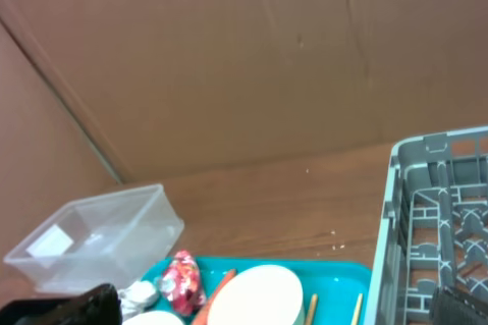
1. How far left/right must the TCP travel to sit in line with the wooden stick at column 314, row 299 (mm)?
right 46
2. Estimate how much forward motion is left before the fingertips come level with the wooden stick at column 314, row 299. Give it in mm.
245
